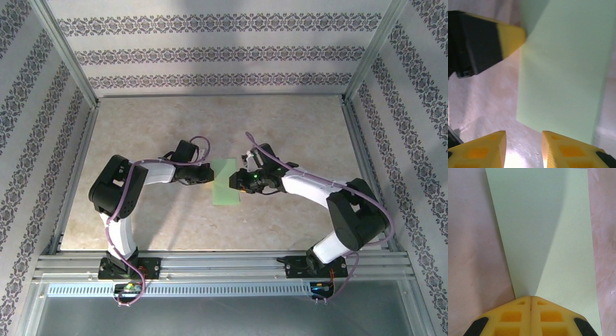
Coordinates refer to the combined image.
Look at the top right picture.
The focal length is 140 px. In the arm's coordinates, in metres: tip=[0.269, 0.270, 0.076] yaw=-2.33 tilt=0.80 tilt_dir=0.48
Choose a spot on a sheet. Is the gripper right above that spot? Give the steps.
Sheet: pixel (568, 70)
Where the gripper would land: (569, 109)
Error right in the picture ≈ -0.002 m
Error up in the picture ≈ 0.040 m
Picture right, in the arm's axes = (cos(yaw), sin(yaw)) = (cos(-2.33), sin(-2.33)) = (-0.688, -0.725)
Picture up, in the arm's axes = (-sin(yaw), cos(yaw)) = (0.725, -0.688)
Move = error right · picture right + error up · picture up = -0.002 · (-0.688, -0.725) + 0.040 · (0.725, -0.688) = (0.030, -0.026) m
Target = tip + move = (0.269, 0.270) + (0.030, -0.026) = (0.299, 0.244) m
Distance to move = √(0.030² + (-0.026)²) = 0.040 m
Lined up (within 0.02 m)? 0.040 ≥ 0.02, so no
